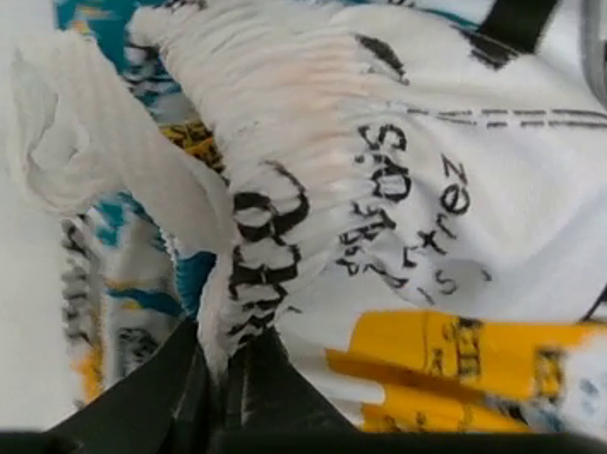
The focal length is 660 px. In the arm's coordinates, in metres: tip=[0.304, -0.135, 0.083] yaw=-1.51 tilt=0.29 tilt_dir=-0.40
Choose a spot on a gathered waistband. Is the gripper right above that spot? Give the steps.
Gathered waistband: pixel (285, 156)
Going straight down, the gripper lands at: (215, 178)
Offset right in the picture ≈ 0.009 m
Offset up in the picture ≈ 0.048 m
Picture right, in the arm's axes = (cos(yaw), sin(yaw)) = (cos(-1.51), sin(-1.51)) = (0.061, -0.998)
Picture up, in the arm's axes = (-sin(yaw), cos(yaw)) = (0.998, 0.061)
Move = offset right · picture right + offset up · picture up = 0.009 · (0.061, -0.998) + 0.048 · (0.998, 0.061) = (0.048, -0.006) m
New position = tip + move = (0.304, -0.135) + (0.048, -0.006) = (0.352, -0.141) m
Length of the move = √(0.048² + (-0.006)²) = 0.048 m
Lined up (within 0.02 m)? 0.048 ≥ 0.02, so no
